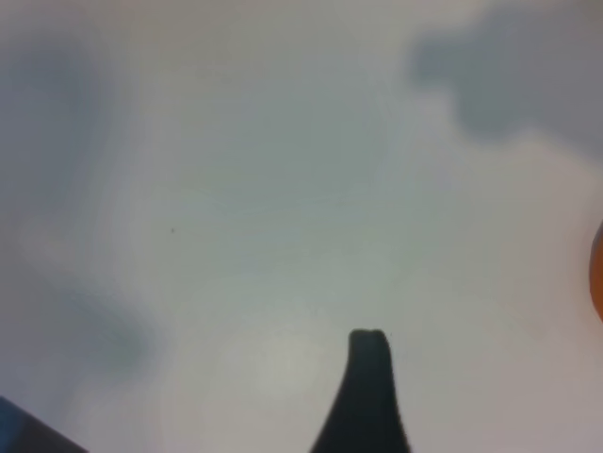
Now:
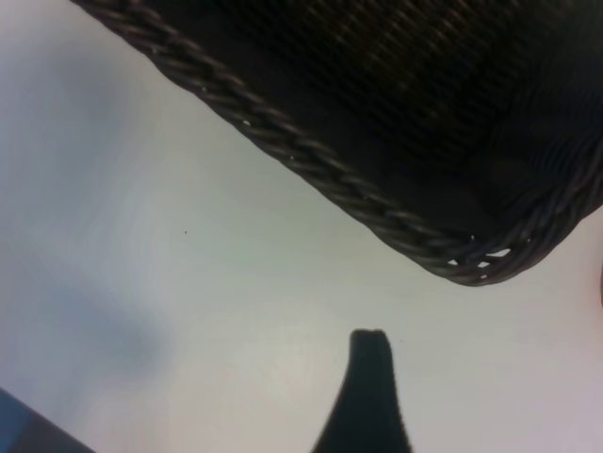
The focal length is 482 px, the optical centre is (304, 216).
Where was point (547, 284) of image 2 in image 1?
[537, 276]
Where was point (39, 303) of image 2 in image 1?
[28, 305]
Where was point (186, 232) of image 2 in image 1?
[175, 231]
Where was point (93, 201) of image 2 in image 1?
[81, 201]
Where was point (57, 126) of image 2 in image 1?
[43, 127]
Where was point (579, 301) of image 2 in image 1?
[569, 292]
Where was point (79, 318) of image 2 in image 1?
[69, 319]
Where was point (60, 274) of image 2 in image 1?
[49, 275]
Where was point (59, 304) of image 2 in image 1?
[49, 306]
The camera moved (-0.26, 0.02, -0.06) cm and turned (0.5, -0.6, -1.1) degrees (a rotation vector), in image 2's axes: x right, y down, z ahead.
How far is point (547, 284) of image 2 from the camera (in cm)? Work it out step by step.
In image 1: (537, 276)
Lens distortion: small
Corrected for the turn = (537, 276) rotated by (-0.5, 0.6, 1.1) degrees = (542, 285)
Parallax in x = 542 - 547 = -5 px, too small to triangulate
Depth by eye ~ 24.4 cm
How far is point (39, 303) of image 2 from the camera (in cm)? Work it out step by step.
In image 1: (28, 305)
Lens distortion: small
Corrected for the turn = (28, 305) rotated by (-0.5, 0.6, 1.1) degrees = (33, 304)
Parallax in x = 33 - 39 = -6 px, too small to triangulate
Depth by eye ~ 27.4 cm
